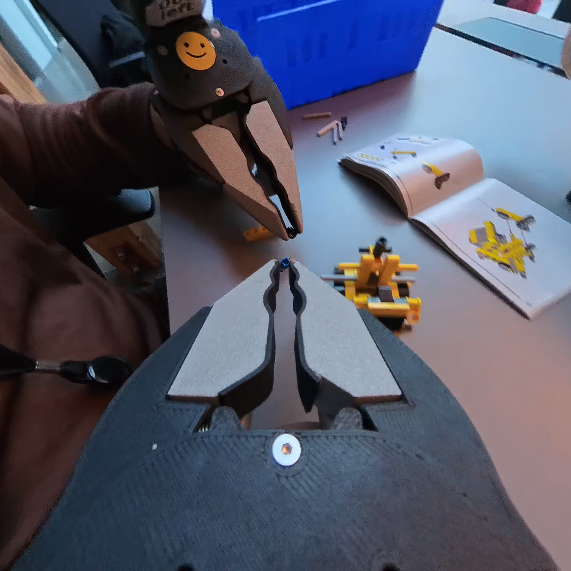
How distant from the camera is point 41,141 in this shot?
0.809ft

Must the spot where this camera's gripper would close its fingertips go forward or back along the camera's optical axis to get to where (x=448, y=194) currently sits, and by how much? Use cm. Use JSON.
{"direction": "forward", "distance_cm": 8.5}

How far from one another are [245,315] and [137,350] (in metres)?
0.23

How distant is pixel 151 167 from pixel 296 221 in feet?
0.67

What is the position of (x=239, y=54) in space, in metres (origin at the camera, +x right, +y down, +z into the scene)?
(-0.034, -0.169, 0.175)

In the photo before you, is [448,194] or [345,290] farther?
[448,194]

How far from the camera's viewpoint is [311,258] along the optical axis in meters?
0.22

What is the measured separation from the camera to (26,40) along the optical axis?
301.2 centimetres

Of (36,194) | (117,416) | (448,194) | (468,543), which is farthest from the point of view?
(36,194)

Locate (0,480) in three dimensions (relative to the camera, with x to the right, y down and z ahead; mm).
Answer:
(-183, 125, 153)

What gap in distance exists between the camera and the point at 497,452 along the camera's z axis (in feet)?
0.44

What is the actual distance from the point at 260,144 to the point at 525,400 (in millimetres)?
246

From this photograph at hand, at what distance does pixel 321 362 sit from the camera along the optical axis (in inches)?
2.89

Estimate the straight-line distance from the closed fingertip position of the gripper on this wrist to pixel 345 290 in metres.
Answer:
0.06

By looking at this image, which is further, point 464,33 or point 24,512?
point 464,33

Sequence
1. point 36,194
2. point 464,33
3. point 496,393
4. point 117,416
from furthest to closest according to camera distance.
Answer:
1. point 464,33
2. point 36,194
3. point 496,393
4. point 117,416

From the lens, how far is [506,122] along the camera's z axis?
0.30 meters

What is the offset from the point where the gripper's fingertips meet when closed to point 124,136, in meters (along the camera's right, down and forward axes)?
(-0.170, -0.144, 0.100)

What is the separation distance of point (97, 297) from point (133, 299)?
0.171 feet

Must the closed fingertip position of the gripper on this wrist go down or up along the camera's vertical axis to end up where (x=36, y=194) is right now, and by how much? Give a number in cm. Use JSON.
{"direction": "up", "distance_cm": 8.9}

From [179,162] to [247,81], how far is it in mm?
142

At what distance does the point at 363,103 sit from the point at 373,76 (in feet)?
0.19

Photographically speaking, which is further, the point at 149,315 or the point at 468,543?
the point at 149,315

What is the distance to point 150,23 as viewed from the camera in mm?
155

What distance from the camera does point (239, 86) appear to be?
0.574 feet

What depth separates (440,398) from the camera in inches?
2.53

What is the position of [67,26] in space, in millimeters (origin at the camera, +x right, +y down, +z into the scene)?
(-740, -879, 812)
